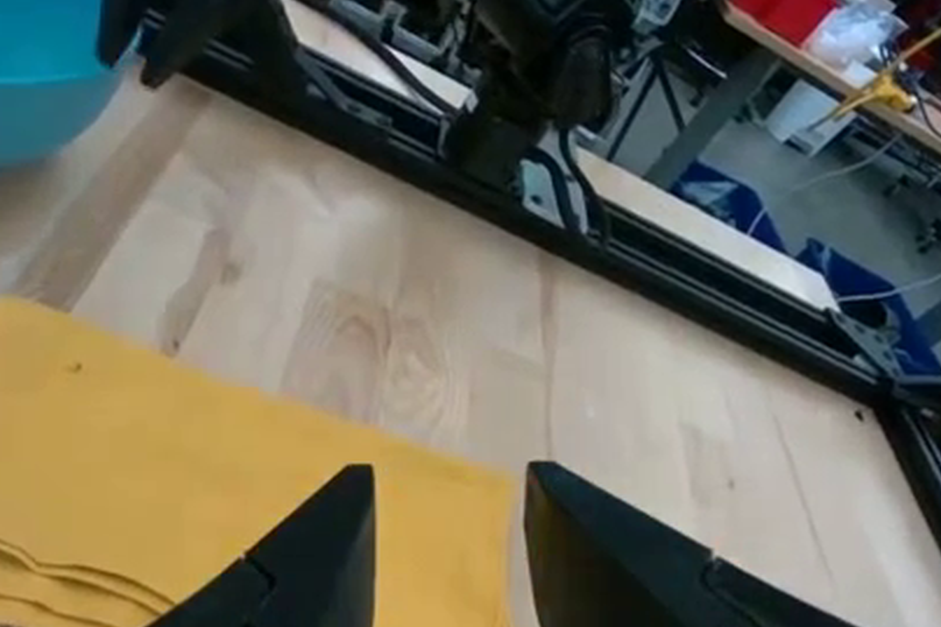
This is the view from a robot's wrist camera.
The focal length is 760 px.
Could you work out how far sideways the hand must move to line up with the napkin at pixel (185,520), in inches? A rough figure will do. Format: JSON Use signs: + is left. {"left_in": 3}
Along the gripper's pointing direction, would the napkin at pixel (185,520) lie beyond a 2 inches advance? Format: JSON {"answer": true}
